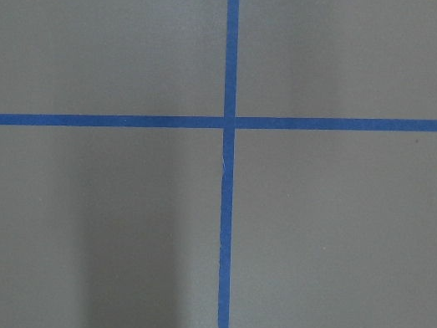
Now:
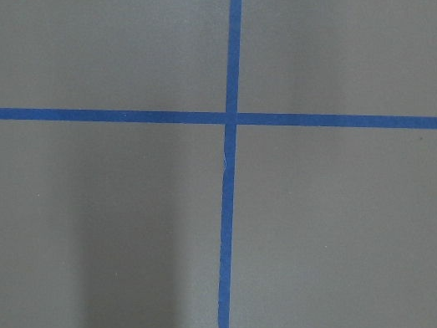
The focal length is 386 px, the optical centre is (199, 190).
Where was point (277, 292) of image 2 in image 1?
[276, 294]
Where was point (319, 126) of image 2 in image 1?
[316, 130]
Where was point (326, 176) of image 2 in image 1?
[323, 179]
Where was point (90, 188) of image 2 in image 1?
[91, 192]
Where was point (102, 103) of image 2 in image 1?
[102, 108]
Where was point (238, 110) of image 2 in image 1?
[236, 115]
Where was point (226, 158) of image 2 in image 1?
[224, 162]
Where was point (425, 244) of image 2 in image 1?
[422, 246]
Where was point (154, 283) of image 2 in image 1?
[154, 285]
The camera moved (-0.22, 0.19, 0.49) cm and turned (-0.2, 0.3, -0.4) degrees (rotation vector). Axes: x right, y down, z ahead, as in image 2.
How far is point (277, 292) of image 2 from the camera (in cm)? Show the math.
In image 1: (276, 294)
Lens distortion: small
Without the rotation = (276, 294) rotated by (0.2, -0.3, 0.4) degrees = (273, 293)
Shift in x = 273 - 277 = -4 px, too small to triangulate
Estimated depth ~ 34.5 cm
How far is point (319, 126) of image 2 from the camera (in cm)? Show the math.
In image 1: (316, 130)
Lens distortion: small
Without the rotation = (316, 130) rotated by (0.2, -0.3, 0.4) degrees = (314, 130)
Shift in x = 314 - 319 = -5 px, too small to triangulate
Estimated depth ~ 33.6 cm
